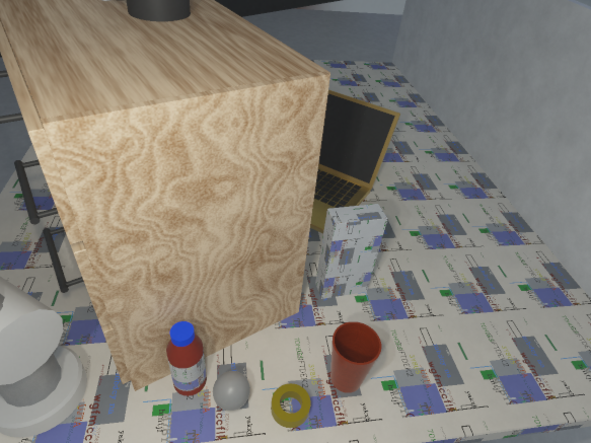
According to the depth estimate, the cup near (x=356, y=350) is 64.0 centimetres from the camera.
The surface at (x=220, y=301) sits 59.5 centimetres from the camera.
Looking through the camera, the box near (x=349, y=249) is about 69.2 centimetres away.
